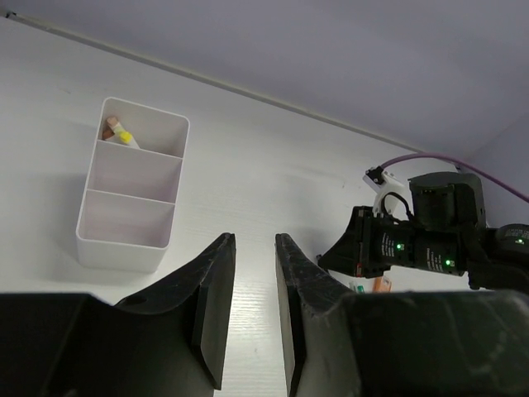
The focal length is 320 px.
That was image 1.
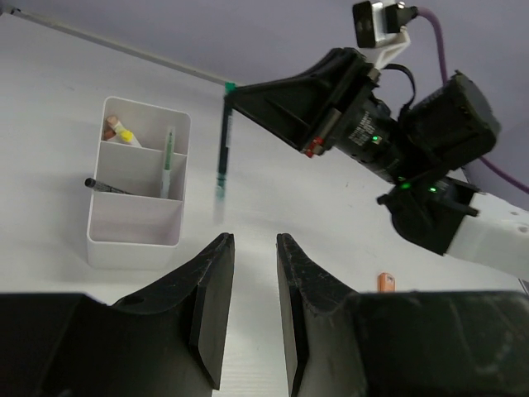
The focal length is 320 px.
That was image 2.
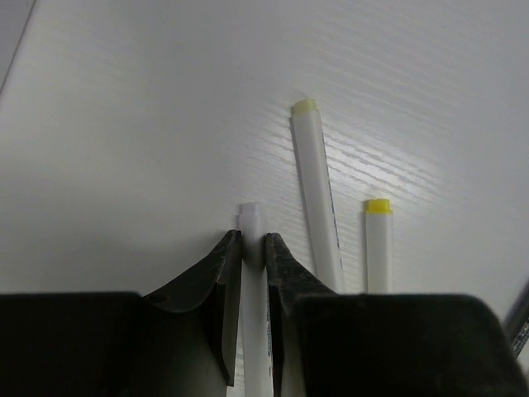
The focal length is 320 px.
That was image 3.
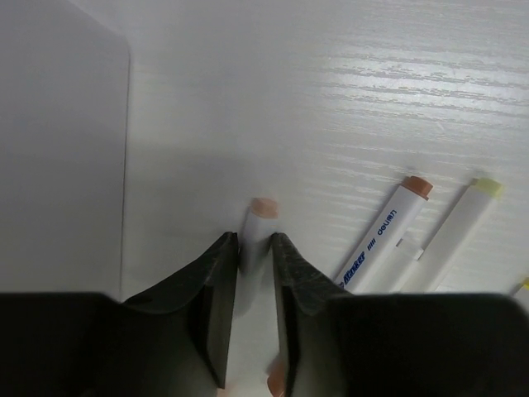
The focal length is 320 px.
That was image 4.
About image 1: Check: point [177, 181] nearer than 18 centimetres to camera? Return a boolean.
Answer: false
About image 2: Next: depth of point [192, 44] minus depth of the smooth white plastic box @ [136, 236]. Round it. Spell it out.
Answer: twenty-five centimetres
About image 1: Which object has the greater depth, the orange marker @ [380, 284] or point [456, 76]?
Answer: point [456, 76]
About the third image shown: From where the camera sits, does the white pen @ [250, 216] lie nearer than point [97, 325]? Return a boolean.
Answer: false
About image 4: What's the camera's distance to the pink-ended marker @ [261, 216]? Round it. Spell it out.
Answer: fifteen centimetres
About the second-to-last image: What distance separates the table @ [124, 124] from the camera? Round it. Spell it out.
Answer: fifteen centimetres
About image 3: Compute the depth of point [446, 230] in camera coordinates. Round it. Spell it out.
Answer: seventeen centimetres
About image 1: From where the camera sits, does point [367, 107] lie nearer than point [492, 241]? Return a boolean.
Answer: false
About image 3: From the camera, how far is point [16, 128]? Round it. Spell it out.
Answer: fourteen centimetres
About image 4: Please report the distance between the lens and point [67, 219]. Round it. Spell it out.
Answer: eleven centimetres
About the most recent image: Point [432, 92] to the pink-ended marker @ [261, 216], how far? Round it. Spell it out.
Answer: nine centimetres
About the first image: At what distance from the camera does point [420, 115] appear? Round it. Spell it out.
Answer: eighty-five centimetres
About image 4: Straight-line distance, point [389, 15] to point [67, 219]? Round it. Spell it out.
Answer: fourteen centimetres
